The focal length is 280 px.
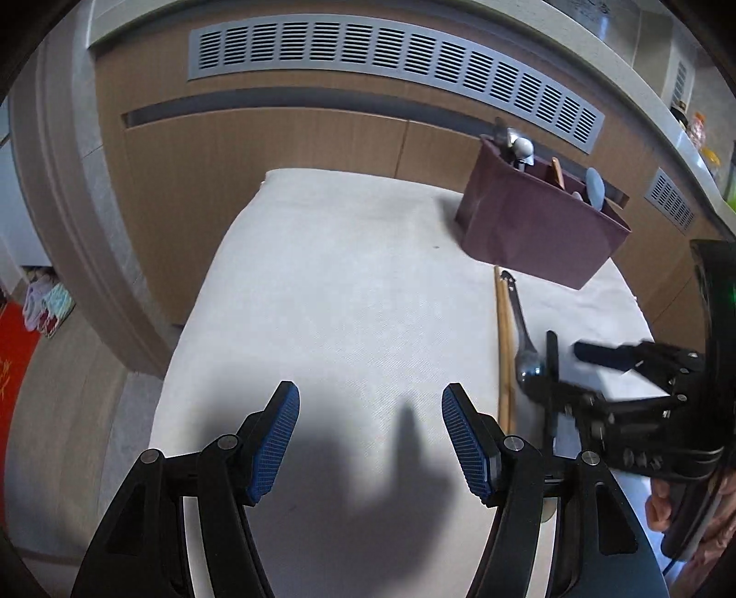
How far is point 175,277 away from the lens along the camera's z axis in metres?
0.492

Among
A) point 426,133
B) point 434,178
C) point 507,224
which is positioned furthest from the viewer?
point 434,178

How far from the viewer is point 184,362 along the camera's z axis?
0.151 metres

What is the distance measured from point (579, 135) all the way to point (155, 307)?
0.908 m

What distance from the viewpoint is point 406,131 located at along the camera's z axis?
308 millimetres

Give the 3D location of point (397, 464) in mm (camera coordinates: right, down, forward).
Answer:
(15, 82, 135)

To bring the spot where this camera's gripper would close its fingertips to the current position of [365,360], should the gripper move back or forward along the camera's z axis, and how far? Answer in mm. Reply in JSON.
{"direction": "forward", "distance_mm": 43}

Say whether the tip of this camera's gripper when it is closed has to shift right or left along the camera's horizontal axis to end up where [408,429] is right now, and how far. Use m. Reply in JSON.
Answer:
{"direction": "right", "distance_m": 0.023}

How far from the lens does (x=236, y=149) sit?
0.315 m

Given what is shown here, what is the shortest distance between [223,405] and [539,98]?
469mm

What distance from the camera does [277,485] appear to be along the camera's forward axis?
0.118 metres

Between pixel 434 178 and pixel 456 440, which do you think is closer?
pixel 456 440

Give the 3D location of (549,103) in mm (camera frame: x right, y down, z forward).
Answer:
(245, -281, 245)

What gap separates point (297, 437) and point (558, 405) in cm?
14.5

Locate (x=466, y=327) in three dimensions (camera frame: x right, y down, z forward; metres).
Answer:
(0.074, 0.012, 0.204)

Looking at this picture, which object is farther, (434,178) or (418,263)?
(434,178)

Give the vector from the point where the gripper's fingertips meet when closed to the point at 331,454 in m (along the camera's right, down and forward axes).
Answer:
(-0.019, 0.040, 0.003)

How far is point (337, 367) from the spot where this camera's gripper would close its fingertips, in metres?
0.041

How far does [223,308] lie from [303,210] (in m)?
0.140

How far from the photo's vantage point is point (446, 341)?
19.3cm

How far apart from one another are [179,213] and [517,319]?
0.509 metres

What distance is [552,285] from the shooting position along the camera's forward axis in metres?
0.265

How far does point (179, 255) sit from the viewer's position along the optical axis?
0.448m

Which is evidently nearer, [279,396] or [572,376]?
[279,396]

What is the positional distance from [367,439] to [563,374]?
16.8cm

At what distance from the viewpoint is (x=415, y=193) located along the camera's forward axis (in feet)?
1.102

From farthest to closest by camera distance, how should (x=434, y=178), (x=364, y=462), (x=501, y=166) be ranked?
1. (x=434, y=178)
2. (x=501, y=166)
3. (x=364, y=462)
